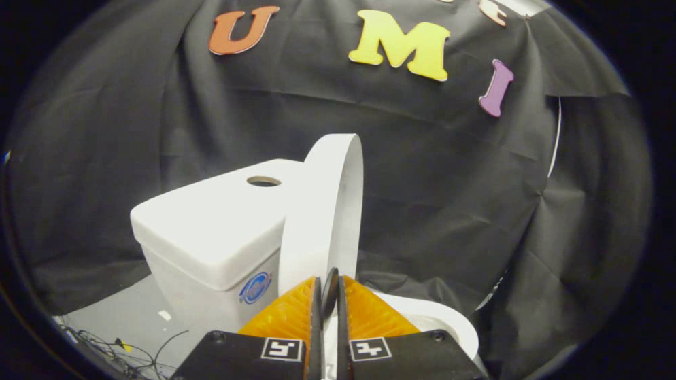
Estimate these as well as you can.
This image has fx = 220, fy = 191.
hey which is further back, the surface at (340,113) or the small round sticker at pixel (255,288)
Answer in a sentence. Of the two, the surface at (340,113) and the small round sticker at pixel (255,288), the farther is the surface at (340,113).
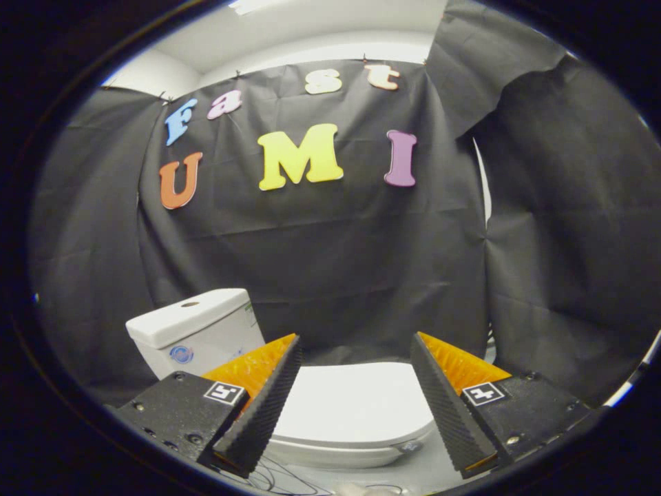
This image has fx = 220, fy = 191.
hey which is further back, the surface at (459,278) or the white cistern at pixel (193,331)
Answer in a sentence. Of the two, the surface at (459,278) and the white cistern at pixel (193,331), the farther is the surface at (459,278).
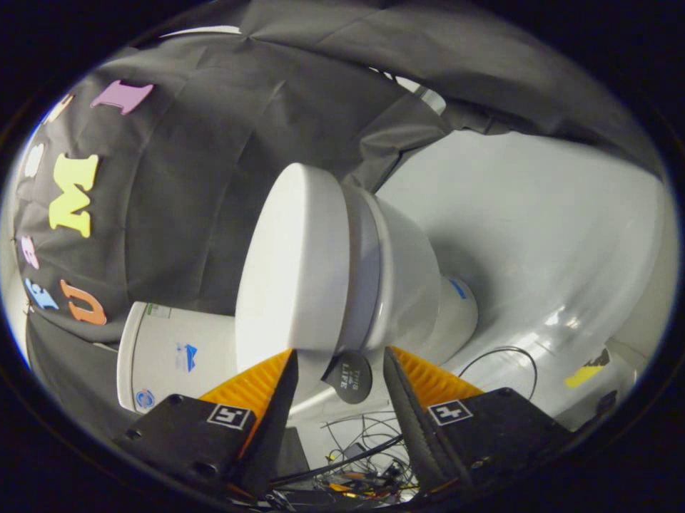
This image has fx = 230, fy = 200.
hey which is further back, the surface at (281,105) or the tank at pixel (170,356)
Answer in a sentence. Of the two, the surface at (281,105) and the tank at pixel (170,356), the farther is the surface at (281,105).
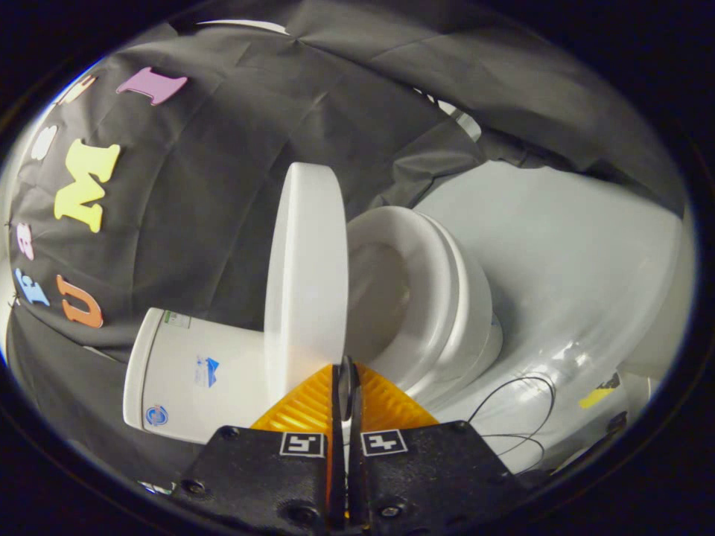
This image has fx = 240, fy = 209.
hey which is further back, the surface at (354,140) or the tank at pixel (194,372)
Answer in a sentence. Of the two, the surface at (354,140) and the tank at pixel (194,372), the farther is the surface at (354,140).
